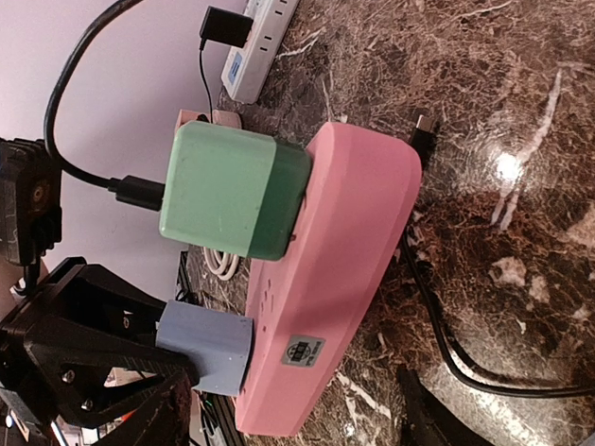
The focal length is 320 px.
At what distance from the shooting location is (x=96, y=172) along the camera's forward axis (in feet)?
1.63

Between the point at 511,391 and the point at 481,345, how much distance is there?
0.97 inches

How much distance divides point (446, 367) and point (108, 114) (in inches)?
22.38

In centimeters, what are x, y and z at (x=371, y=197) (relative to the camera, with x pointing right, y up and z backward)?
(2.1, 0.7, -9.0)

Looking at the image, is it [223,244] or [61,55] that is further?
[61,55]

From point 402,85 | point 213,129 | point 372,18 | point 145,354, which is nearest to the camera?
point 213,129

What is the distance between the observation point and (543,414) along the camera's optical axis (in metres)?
0.09

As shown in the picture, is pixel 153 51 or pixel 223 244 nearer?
pixel 223 244

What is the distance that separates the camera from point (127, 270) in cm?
62.6

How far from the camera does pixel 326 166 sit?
90 millimetres

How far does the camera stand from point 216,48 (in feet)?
1.58

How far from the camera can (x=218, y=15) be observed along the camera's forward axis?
0.28 meters

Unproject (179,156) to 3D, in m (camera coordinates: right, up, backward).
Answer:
(-0.038, 0.021, -0.097)

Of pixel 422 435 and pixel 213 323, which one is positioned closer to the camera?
pixel 422 435

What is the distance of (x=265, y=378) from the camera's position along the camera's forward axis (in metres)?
0.12

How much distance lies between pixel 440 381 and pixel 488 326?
1.48 inches

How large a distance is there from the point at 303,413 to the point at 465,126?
0.487 feet

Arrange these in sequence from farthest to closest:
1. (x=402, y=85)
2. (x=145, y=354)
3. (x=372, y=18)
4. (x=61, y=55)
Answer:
(x=61, y=55) > (x=372, y=18) > (x=402, y=85) > (x=145, y=354)

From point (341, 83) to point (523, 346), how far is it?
0.19 meters

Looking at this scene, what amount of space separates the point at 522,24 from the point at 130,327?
25.4 centimetres

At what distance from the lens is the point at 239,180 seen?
0.10 meters

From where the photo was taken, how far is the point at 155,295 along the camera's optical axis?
2.271 ft

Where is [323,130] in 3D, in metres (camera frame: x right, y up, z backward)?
(0.008, 0.028, -0.097)
